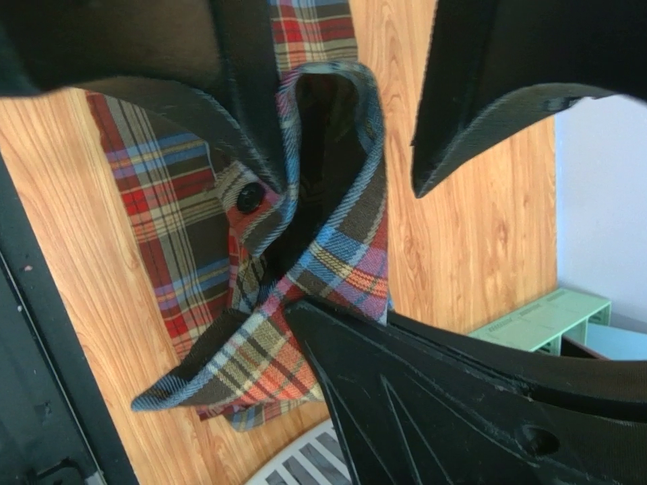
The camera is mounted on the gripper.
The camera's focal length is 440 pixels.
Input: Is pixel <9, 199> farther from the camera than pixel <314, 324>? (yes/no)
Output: Yes.
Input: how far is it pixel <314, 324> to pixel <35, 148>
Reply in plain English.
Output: The estimated distance from pixel <35, 148> to pixel <314, 324> is 294 mm.
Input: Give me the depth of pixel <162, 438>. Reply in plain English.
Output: Judging by eye, pixel <162, 438> is 414 mm from the camera.
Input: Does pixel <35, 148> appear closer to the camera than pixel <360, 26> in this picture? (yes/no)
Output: Yes.
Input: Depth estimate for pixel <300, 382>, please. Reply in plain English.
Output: From the viewpoint of this photo, pixel <300, 382> is 143 mm away.
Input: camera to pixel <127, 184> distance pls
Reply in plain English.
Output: Pixel <127, 184> is at a depth of 348 mm.
